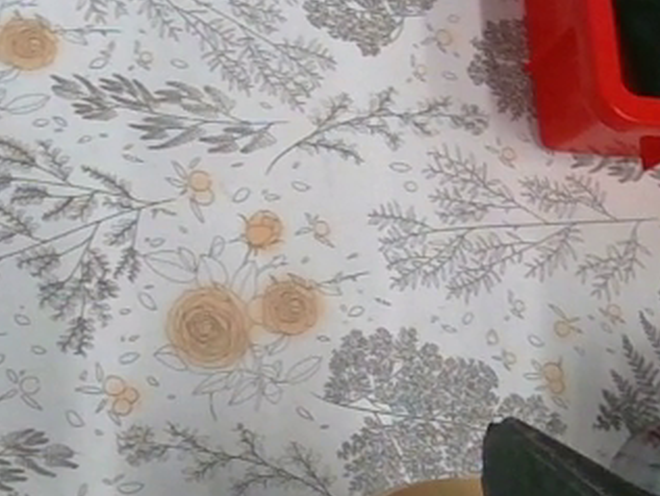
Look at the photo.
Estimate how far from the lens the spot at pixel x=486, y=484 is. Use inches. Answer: about 5.9 inches
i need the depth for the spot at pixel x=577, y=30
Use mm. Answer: about 443 millimeters
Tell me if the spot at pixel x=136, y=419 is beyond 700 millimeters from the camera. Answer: no
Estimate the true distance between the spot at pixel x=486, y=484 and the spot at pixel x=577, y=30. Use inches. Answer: about 13.2 inches
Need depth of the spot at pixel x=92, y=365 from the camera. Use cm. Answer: about 38.8 centimeters
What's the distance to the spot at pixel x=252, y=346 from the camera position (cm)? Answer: about 41.5 centimeters
